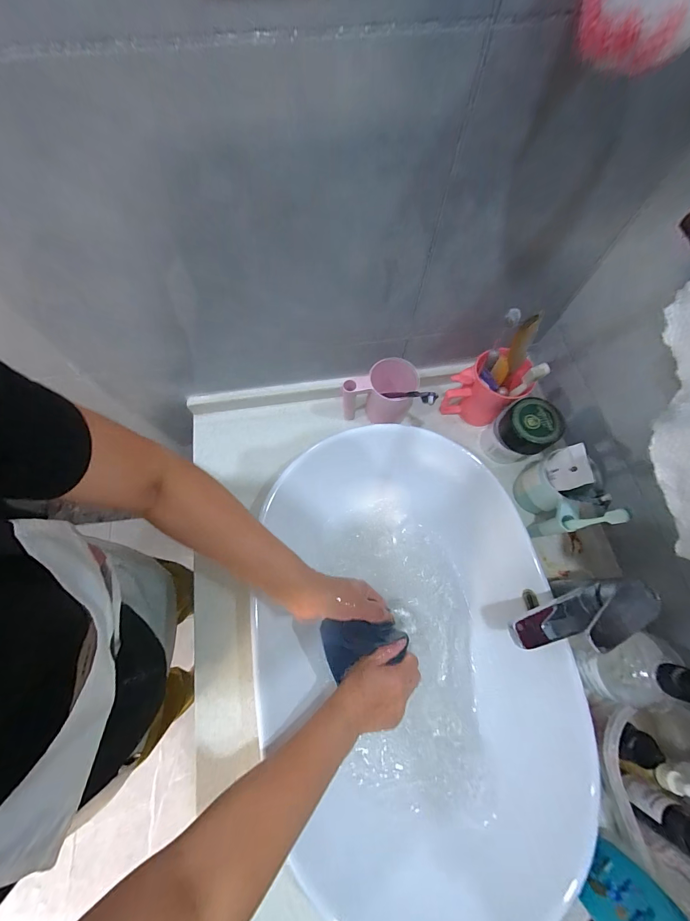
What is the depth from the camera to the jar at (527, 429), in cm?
53.5
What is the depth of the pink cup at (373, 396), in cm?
55.9
